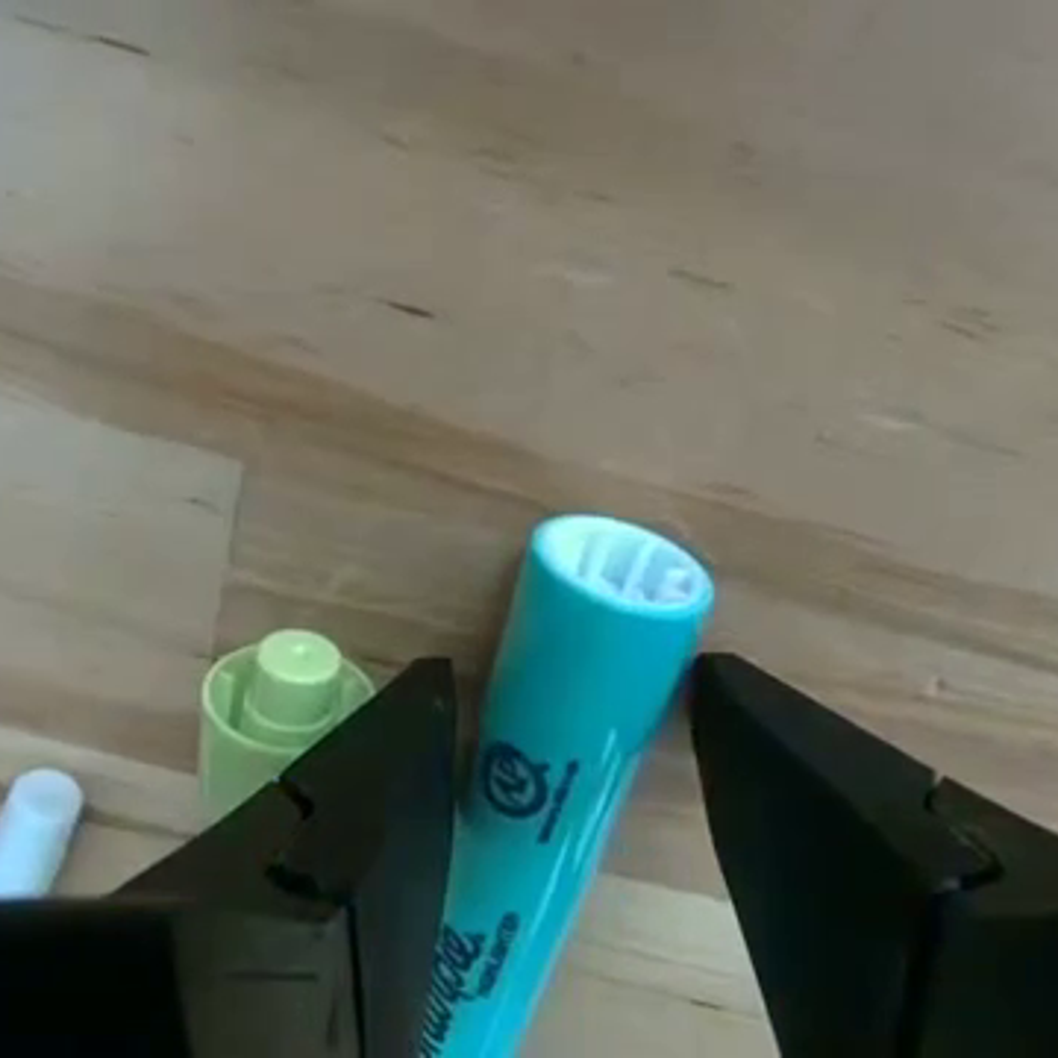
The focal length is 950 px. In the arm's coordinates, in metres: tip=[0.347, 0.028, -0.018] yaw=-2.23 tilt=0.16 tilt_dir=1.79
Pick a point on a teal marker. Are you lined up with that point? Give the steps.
Teal marker: pixel (551, 771)
Spot straight below the gripper: (585, 692)
Error right in the image ≈ -0.004 m
Error up in the image ≈ -0.003 m
Image right, in the arm's axes = (cos(yaw), sin(yaw)) = (cos(-2.23), sin(-2.23)) = (-0.612, -0.790)
Image up, in the arm's axes = (-sin(yaw), cos(yaw)) = (0.790, -0.612)
Move = error right × image right + error up × image up = -0.004 × (-0.612, -0.790) + (-0.003) × (0.790, -0.612) = (0.000, 0.005) m
Goal = tip + move = (0.347, 0.028) + (0.000, 0.005) = (0.347, 0.033) m
Length of the move = √(0.000² + 0.005²) = 0.005 m
Lined up (within 0.02 m)? 0.005 < 0.02, so yes
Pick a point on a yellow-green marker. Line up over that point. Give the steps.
Yellow-green marker: pixel (268, 706)
Spot straight below the gripper: (585, 692)
Error right in the image ≈ -0.035 m
Error up in the image ≈ 0.001 m
Image right, in the arm's axes = (cos(yaw), sin(yaw)) = (cos(-2.23), sin(-2.23)) = (-0.612, -0.790)
Image up, in the arm's axes = (-sin(yaw), cos(yaw)) = (0.790, -0.612)
Move = error right × image right + error up × image up = -0.035 × (-0.612, -0.790) + 0.001 × (0.790, -0.612) = (0.022, 0.027) m
Goal = tip + move = (0.347, 0.028) + (0.022, 0.027) = (0.369, 0.055) m
Length of the move = √(0.022² + 0.027²) = 0.035 m
Lined up already (within 0.02 m)? 0.035 ≥ 0.02, so no
